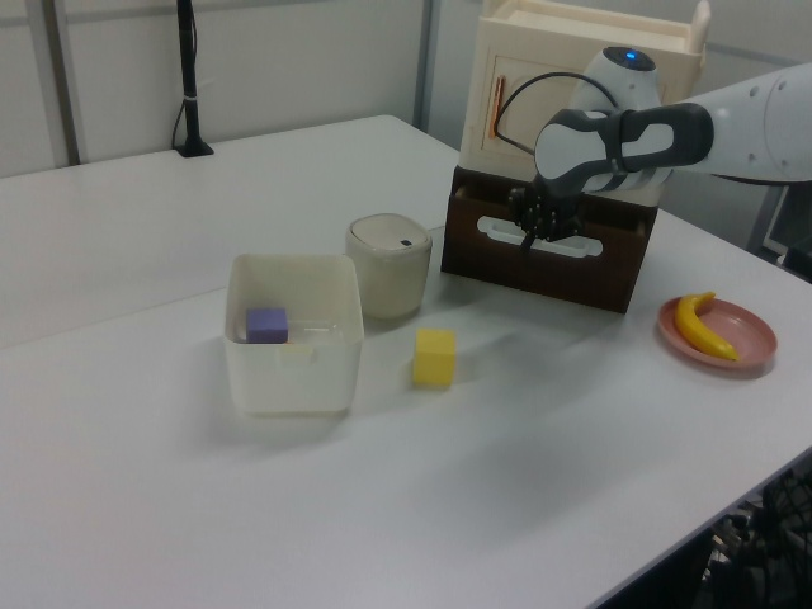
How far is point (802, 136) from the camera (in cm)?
68.3
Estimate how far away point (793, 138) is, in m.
0.69
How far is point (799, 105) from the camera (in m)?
0.68
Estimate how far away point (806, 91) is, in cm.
67.9
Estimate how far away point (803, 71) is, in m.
0.70
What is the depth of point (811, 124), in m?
0.67
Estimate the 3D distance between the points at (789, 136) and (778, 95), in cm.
4.1
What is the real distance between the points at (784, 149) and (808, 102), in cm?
4.6
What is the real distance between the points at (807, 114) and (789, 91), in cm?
3.3
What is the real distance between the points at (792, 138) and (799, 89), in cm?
4.3
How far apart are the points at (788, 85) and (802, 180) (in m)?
0.09
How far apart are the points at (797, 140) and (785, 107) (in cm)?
3.2
